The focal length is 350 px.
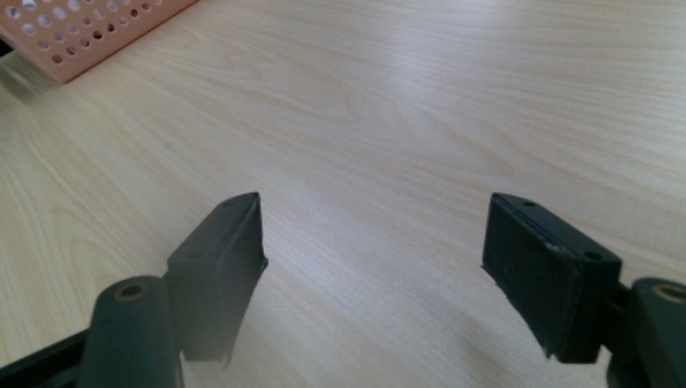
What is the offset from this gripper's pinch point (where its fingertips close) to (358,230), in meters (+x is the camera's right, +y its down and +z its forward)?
(-0.001, 0.011, 0.058)

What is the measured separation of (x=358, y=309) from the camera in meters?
0.147

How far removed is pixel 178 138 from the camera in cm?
25.3

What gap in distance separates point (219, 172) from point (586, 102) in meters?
0.214

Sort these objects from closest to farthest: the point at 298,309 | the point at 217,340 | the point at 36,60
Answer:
1. the point at 217,340
2. the point at 298,309
3. the point at 36,60

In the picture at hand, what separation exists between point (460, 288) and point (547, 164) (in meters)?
0.079

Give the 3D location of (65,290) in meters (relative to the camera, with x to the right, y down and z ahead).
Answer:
(-0.149, 0.052, 0.188)

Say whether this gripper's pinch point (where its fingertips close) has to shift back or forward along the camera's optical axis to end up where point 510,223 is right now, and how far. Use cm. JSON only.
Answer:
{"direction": "back", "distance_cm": 2.5}

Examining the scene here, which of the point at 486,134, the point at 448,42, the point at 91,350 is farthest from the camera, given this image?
the point at 448,42

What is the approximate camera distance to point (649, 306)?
58 millimetres

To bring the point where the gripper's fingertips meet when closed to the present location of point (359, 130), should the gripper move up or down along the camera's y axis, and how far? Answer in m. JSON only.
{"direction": "up", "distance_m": 0.045}

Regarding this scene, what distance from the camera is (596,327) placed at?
0.225ft

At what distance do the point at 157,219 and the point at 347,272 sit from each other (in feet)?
0.402

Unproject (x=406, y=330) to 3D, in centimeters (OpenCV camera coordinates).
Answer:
(2.5, 5.4, 13.7)

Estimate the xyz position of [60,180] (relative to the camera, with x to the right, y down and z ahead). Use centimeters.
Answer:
(-20.4, -1.0, 25.3)

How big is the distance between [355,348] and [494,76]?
0.590 ft

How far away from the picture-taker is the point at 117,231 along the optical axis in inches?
8.16

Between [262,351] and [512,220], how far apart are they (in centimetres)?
11.1

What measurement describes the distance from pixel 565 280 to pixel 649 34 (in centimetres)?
22.9

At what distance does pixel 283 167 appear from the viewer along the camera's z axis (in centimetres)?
20.9

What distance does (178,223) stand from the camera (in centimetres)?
20.0

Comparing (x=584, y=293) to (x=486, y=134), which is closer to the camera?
(x=584, y=293)

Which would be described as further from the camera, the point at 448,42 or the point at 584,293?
the point at 448,42

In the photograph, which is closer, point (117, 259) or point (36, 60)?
point (117, 259)

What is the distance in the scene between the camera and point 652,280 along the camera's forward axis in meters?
0.064

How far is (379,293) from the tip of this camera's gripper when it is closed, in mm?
51

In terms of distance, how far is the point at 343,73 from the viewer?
255mm
